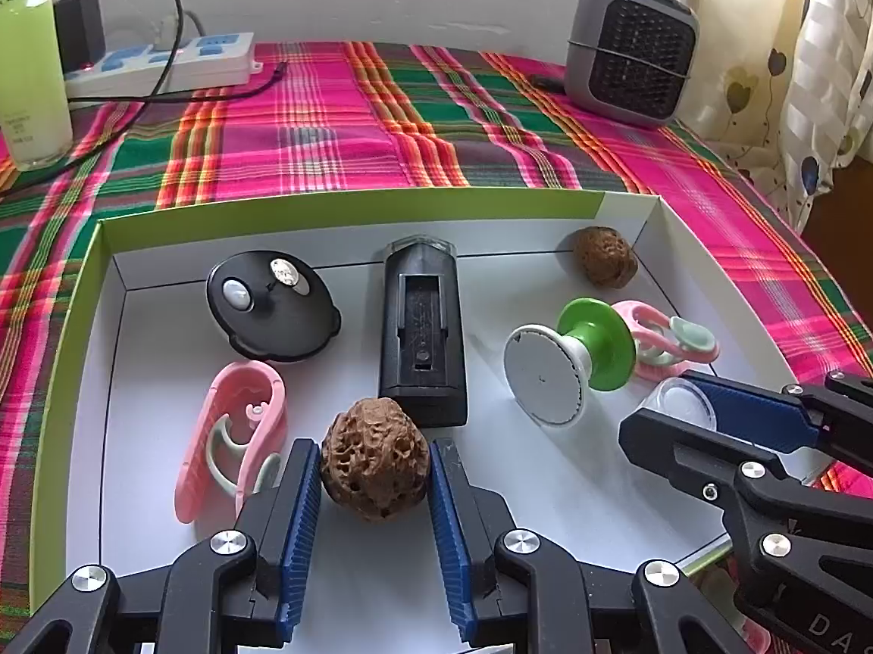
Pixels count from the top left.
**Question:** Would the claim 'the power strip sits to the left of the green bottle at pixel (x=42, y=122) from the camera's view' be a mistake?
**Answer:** yes

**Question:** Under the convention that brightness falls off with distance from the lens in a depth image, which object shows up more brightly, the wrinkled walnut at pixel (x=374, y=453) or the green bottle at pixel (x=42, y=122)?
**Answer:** the wrinkled walnut

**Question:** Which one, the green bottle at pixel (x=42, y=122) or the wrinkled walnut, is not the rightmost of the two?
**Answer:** the green bottle

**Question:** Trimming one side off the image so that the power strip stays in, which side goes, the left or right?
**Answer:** right

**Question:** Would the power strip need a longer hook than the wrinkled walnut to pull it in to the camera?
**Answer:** yes

